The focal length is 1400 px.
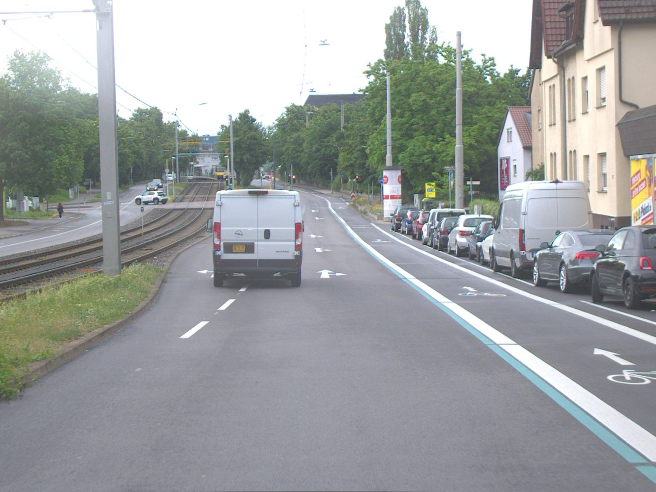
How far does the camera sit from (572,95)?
63039 mm

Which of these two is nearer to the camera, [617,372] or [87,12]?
[617,372]

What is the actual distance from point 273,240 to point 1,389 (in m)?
19.3

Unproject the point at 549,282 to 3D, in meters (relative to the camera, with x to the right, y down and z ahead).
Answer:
(5.24, 0.87, 33.38)

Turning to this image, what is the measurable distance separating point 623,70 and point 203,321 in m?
33.1

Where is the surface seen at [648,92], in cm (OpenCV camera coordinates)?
(1140, -540, 5011)

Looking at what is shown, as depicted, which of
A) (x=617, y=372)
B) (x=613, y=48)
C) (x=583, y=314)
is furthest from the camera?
(x=613, y=48)

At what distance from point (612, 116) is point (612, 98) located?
84 centimetres

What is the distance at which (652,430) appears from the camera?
412 inches

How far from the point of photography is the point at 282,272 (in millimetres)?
31045

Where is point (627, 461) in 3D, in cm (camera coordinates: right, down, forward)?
(197, 141, 930)

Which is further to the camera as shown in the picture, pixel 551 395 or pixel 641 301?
pixel 641 301

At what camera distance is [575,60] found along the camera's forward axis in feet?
206

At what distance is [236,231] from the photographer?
3087cm

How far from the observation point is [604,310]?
80.8 feet

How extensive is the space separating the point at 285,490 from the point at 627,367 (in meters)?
7.60

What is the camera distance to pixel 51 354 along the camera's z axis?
14643 millimetres

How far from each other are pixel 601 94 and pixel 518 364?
4462cm

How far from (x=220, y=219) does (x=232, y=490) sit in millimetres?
22820

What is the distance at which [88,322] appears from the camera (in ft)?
62.9

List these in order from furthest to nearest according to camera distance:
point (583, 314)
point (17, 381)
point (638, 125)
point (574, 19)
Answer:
point (574, 19)
point (638, 125)
point (583, 314)
point (17, 381)

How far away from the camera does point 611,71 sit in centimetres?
5367

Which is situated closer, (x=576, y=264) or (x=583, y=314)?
(x=583, y=314)
